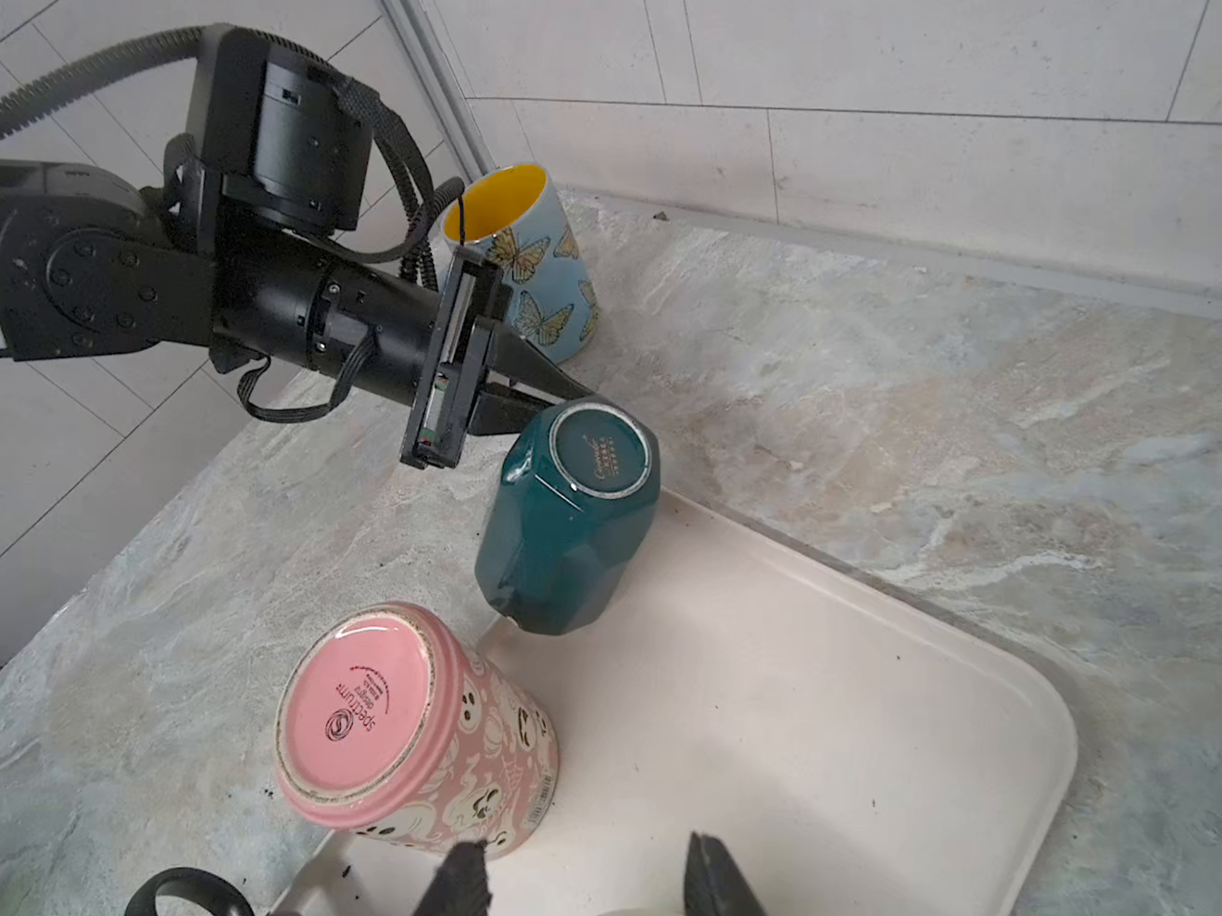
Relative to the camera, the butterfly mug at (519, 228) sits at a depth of 41.8 centimetres.
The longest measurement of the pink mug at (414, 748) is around 13.3 centimetres.
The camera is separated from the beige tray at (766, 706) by 30.8 centimetres.
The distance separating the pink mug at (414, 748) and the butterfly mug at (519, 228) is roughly 32.3 centimetres.
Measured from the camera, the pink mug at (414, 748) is 23.1 centimetres away.
